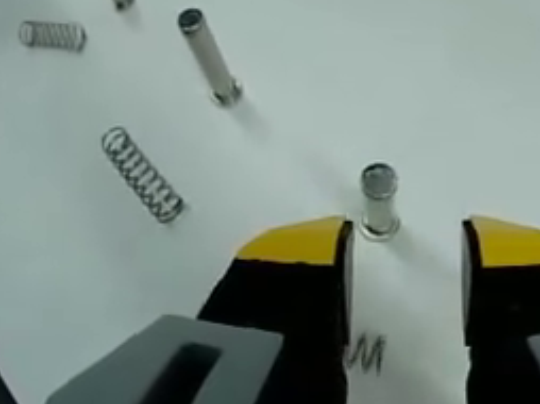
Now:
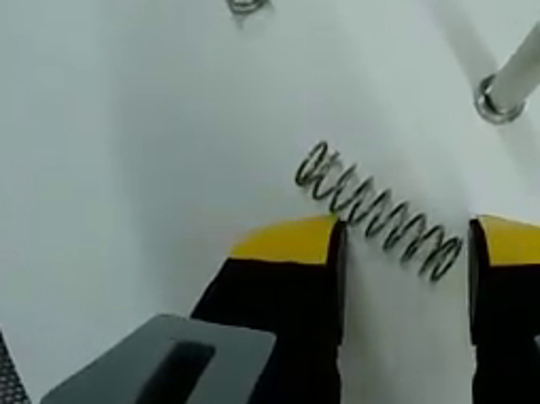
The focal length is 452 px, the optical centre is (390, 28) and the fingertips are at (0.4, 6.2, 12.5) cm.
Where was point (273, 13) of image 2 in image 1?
[189, 211]
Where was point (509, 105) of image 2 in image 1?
[387, 223]
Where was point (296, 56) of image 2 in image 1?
[217, 240]
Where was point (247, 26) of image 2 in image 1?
[173, 225]
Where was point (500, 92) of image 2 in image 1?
[374, 220]
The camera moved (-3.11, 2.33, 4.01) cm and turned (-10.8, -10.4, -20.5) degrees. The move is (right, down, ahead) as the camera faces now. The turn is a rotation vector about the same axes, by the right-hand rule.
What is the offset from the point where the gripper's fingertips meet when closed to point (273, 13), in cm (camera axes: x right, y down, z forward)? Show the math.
Same point in image 1: (189, 211)
Lens distortion: too large to triangulate
Estimated depth ≈ 15.6 cm
Right of the camera ≈ -4.2 cm
Down from the camera ≈ -0.5 cm
From the fingertips = (right, down, depth) - fingertips = (-4.2, -0.5, 15.6) - (0.4, 6.2, 12.5) = (-4.6, -6.7, 3.1) cm
Would closing now pinch that exact spot? no
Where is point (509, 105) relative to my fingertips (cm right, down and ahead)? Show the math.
Same point in image 1: (387, 223)
Lens distortion: too large to triangulate
Estimated depth ≈ 13.7 cm
Right of the camera = (x - centre x) × depth / focal length = (509 - 390) × 13.7 / 452 = 3.6 cm
Down from the camera = (y - centre y) × depth / focal length = (105 - 28) × 13.7 / 452 = 2.3 cm
From the fingertips = (right, down, depth) - fingertips = (3.6, 2.3, 13.7) - (0.4, 6.2, 12.5) = (3.2, -3.9, 1.2) cm
Would closing now pinch that exact spot? no
